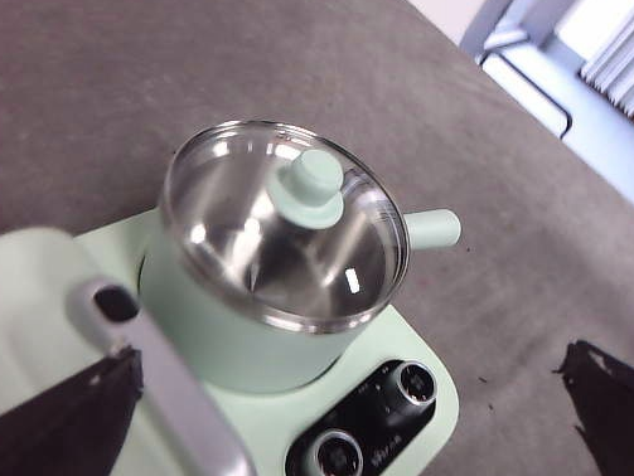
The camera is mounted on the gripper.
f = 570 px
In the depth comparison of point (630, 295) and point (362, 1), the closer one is point (630, 295).
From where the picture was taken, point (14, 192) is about 0.459 m away.
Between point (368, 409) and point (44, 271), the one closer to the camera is point (44, 271).
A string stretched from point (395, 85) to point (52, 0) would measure 0.423 m.
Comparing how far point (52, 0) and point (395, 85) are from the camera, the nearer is point (52, 0).
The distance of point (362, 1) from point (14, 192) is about 0.645 m.
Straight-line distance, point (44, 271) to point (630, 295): 0.652 m.
